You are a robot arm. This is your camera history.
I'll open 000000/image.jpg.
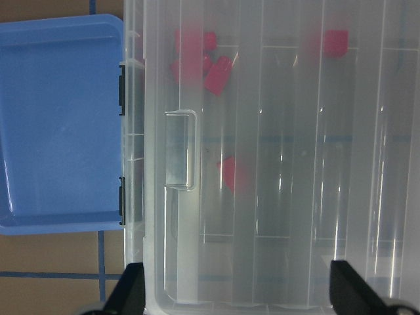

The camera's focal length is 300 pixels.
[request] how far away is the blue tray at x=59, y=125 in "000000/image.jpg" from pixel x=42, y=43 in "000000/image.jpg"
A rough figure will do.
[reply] The direct distance between pixel x=42, y=43 in "000000/image.jpg" and the blue tray at x=59, y=125 in "000000/image.jpg" works out to 5 inches.
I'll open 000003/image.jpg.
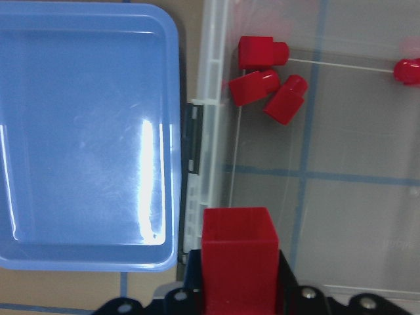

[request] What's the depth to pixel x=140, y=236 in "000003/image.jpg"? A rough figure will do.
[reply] The z-distance from the camera to pixel x=140, y=236 in "000003/image.jpg" is 17 inches.
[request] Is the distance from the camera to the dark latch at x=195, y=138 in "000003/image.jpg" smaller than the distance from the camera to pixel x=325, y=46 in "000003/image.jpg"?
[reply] yes
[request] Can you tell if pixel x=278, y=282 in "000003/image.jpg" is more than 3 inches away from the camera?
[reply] yes
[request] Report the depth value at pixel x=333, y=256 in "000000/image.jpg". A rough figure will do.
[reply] The camera is separated from pixel x=333, y=256 in "000000/image.jpg" by 12 inches.
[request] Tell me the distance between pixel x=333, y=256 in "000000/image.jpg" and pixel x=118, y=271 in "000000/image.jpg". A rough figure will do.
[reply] A string stretched from pixel x=333, y=256 in "000000/image.jpg" to pixel x=118, y=271 in "000000/image.jpg" would measure 14 inches.
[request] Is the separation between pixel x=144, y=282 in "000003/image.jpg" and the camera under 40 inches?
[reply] yes
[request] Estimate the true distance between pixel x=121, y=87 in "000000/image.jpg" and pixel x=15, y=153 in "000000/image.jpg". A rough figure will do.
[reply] The actual distance between pixel x=121, y=87 in "000000/image.jpg" and pixel x=15, y=153 in "000000/image.jpg" is close to 12 inches.
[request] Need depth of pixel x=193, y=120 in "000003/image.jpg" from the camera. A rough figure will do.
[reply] From where the picture was taken, pixel x=193, y=120 in "000003/image.jpg" is about 9 inches away.
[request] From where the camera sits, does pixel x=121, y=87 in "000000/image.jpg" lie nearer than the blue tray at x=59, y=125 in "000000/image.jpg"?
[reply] yes
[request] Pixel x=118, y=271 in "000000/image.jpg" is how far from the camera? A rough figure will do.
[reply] Pixel x=118, y=271 in "000000/image.jpg" appears at a camera distance of 20 inches.
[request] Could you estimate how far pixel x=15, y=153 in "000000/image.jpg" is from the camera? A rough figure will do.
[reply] Looking through the camera, pixel x=15, y=153 in "000000/image.jpg" is about 20 inches away.
